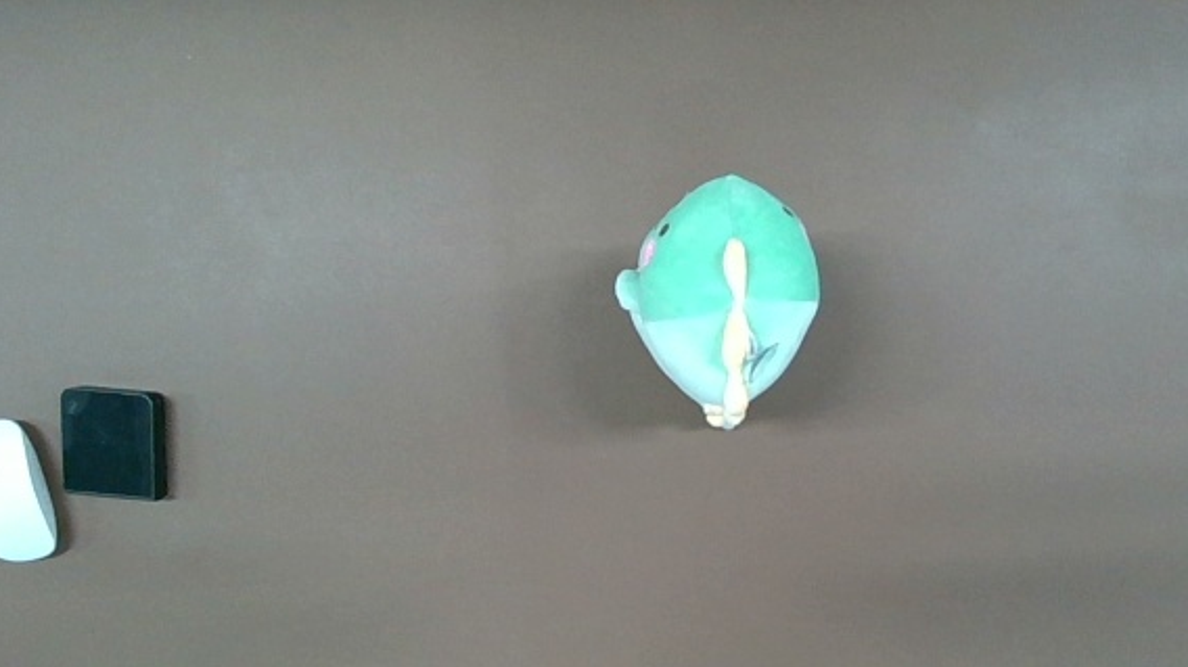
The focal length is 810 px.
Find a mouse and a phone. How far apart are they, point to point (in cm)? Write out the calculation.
Mouse: at (15, 488), depth ≈ 62.4 cm
Phone: at (116, 444), depth ≈ 62.1 cm
Gap across the image ≈ 8.7 cm
Depth gap = 62.4 - 62.1 = 0.3 cm
Total distance = sqrt(gap across the image^2 + depth gap^2) = sqrt(8.7^2 + 0.3^2) = 8.7 cm
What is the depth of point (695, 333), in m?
0.437
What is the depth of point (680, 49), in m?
0.581
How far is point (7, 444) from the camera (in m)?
0.620
